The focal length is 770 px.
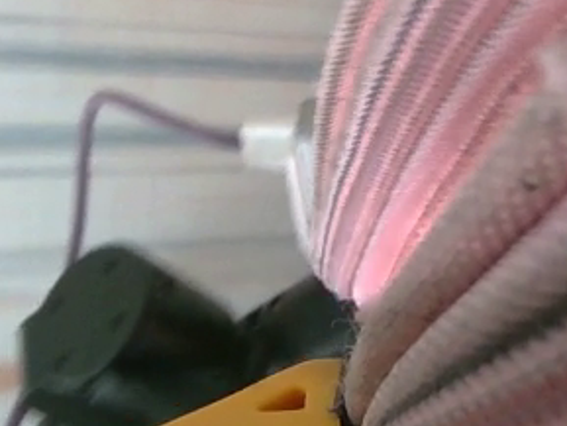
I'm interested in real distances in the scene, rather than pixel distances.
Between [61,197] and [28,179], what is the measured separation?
0.033 metres

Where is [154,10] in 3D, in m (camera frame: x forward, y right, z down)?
(0.727, -0.120, -0.189)

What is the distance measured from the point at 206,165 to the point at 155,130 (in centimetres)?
6.2

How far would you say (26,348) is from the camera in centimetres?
31.7

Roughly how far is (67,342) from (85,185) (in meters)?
0.461

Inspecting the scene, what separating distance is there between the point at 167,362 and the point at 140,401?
0.054 feet

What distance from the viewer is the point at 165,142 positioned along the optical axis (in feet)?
2.505

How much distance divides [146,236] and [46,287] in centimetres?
9.9

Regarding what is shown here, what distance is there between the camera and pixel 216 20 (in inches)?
29.46

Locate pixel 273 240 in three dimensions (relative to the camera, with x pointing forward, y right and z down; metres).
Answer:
(0.829, -0.008, 0.027)

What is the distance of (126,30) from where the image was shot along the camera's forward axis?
0.724 metres

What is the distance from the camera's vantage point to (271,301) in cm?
36.7

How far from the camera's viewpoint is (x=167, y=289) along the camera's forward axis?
30.4 cm

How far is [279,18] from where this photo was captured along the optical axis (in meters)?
0.767

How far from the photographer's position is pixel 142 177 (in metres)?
0.766

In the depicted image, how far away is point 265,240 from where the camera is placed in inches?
32.53

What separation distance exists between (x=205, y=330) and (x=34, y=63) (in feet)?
1.536

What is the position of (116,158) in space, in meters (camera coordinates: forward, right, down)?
(0.753, -0.154, -0.053)

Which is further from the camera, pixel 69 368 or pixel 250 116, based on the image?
pixel 250 116
